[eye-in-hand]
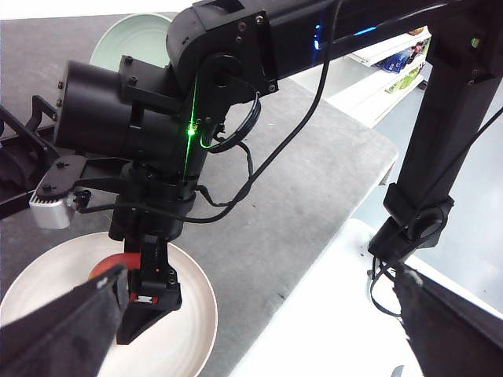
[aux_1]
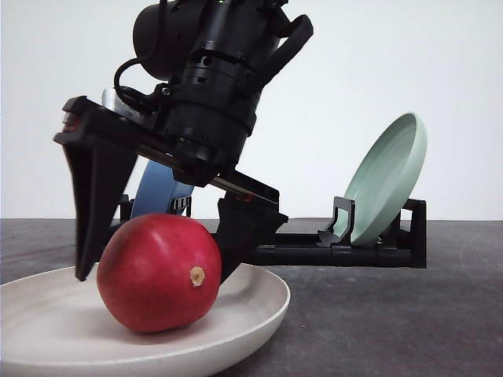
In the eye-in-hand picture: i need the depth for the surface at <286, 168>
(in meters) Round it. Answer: 0.68
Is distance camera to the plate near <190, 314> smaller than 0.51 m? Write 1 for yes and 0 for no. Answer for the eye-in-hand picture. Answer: 1
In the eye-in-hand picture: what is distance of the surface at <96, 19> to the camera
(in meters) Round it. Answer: 0.89
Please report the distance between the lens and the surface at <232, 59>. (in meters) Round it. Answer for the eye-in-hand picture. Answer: 0.23
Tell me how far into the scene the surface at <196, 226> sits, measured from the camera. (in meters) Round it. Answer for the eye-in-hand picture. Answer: 0.50
